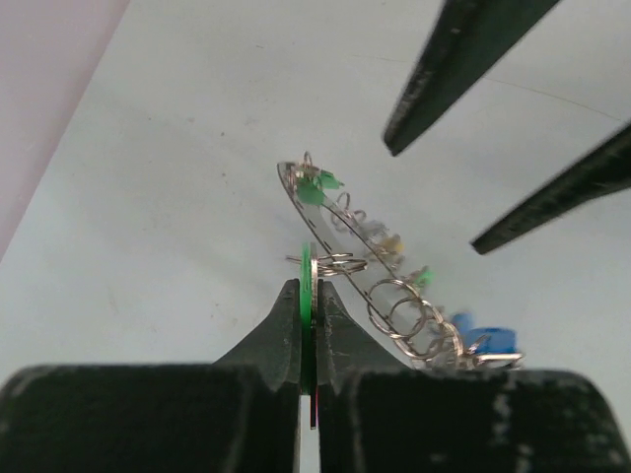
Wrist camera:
Which is nearer in depth, pixel column 563, row 346 or pixel column 62, row 238? -> Between pixel column 563, row 346 and pixel column 62, row 238, the one more in the foreground is pixel column 563, row 346.
Work out whether pixel column 65, row 227 or pixel column 238, row 82 is the more distant one. -> Of pixel column 65, row 227 and pixel column 238, row 82, the one sitting further away is pixel column 65, row 227.
What is the distance between the camera and pixel column 211, row 179? -> The distance from the camera to pixel column 211, row 179 is 46.6 cm.
does pixel column 133, row 174 exceed 69 cm in distance from the camera
True or false? -> false
For this image, determine the depth of pixel column 20, row 80. -> The estimated depth of pixel column 20, row 80 from the camera is 51.2 cm.
In the actual world, pixel column 20, row 80 is how far from pixel column 563, row 346? -> The straight-line distance between pixel column 20, row 80 and pixel column 563, row 346 is 64.1 cm.
What distance separates pixel column 211, row 179 from pixel column 133, row 174? -> The vector from pixel column 211, row 179 to pixel column 133, row 174 has a length of 11.7 cm.
